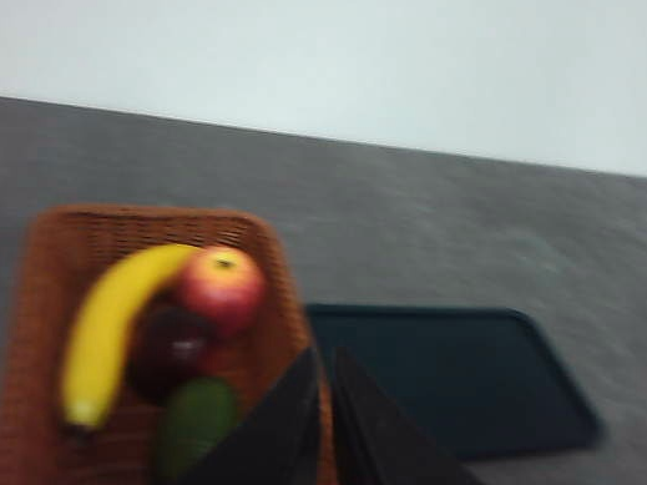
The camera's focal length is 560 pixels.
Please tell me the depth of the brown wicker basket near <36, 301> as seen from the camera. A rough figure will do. 15 inches.
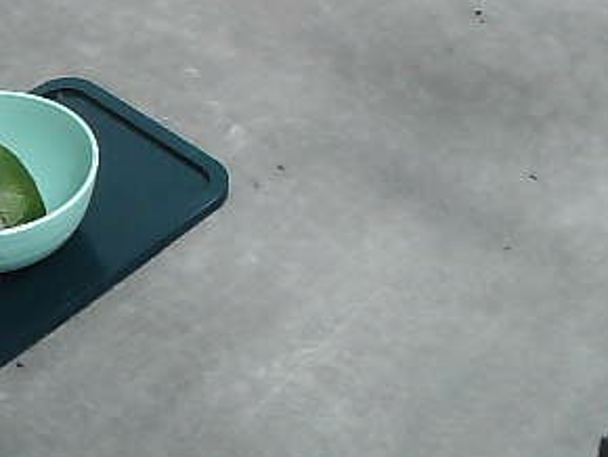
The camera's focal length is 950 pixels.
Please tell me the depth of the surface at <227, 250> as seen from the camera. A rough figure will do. 22 inches.
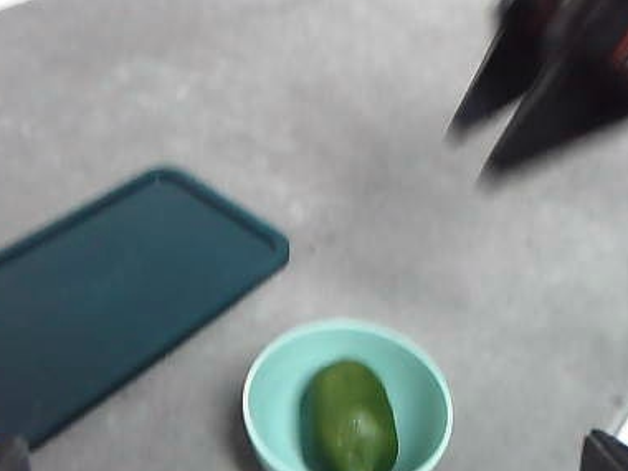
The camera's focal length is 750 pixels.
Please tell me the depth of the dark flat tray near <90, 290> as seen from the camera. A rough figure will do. 22 inches.
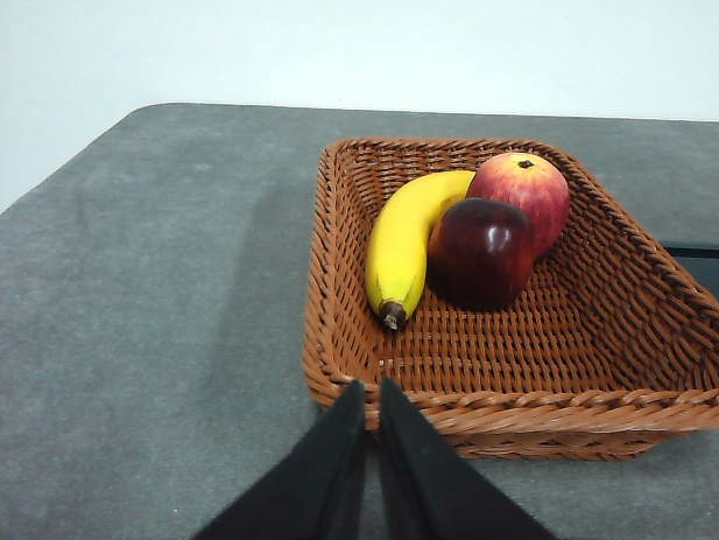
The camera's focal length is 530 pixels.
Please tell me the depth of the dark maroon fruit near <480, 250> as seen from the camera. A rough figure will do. 12 inches.
